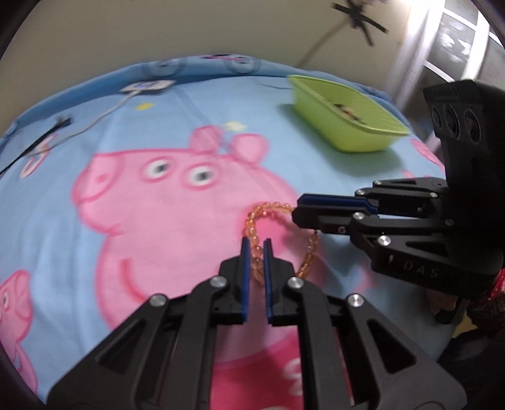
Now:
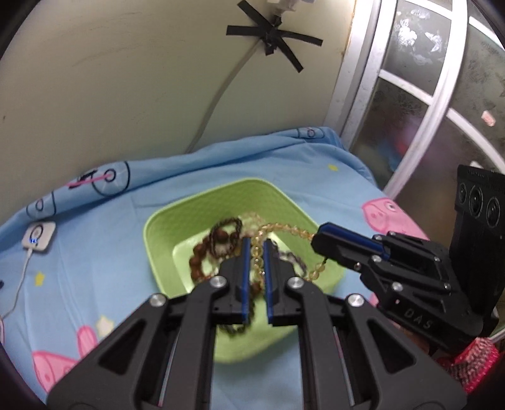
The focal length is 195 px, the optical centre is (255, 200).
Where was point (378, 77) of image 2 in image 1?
[423, 66]
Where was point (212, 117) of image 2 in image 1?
[315, 54]
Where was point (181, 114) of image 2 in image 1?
[298, 44]
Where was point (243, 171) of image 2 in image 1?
hidden
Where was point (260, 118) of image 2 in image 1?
[342, 68]
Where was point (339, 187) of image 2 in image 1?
hidden
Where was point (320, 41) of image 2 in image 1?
[386, 30]
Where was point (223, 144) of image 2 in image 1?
[321, 72]
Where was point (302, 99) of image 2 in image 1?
[370, 66]
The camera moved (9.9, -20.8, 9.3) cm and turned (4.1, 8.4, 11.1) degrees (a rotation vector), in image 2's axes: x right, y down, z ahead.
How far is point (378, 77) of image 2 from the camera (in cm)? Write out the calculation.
In image 1: (423, 66)
Lens distortion: too large to triangulate
Depth ≈ 36.4 cm
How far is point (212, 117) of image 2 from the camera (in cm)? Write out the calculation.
In image 1: (315, 54)
Lens distortion: too large to triangulate
Depth ≈ 31.8 cm
